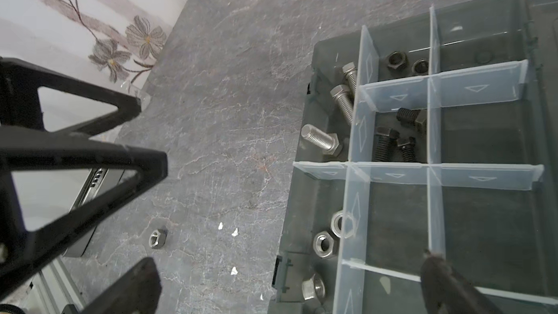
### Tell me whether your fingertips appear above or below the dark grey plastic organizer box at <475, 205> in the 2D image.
below

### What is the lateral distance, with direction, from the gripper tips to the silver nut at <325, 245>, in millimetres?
right: 40mm

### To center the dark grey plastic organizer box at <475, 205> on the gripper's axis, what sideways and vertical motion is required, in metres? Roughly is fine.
right: 0.15m; down: 0.07m

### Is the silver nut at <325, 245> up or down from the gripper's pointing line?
down

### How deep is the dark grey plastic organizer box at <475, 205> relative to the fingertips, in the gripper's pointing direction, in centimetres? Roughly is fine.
11cm

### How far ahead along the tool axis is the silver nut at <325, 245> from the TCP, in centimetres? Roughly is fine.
13cm

